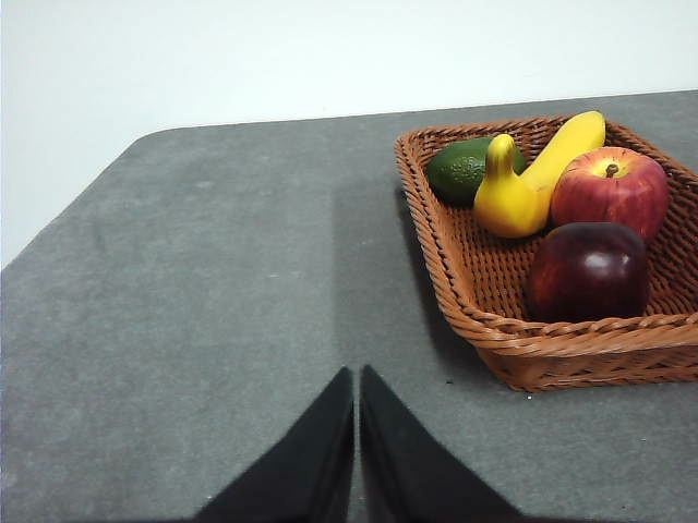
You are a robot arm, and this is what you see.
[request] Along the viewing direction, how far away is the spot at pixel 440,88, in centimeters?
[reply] Estimated at 69.6 centimeters.
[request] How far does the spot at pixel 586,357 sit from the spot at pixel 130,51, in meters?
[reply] About 0.658 meters.
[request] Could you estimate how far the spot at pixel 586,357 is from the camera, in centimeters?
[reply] Estimated at 23.8 centimeters.
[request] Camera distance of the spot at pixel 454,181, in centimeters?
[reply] About 40.7 centimeters from the camera.
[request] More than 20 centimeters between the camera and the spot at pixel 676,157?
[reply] yep
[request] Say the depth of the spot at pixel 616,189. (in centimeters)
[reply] The spot at pixel 616,189 sits about 30.5 centimeters away.
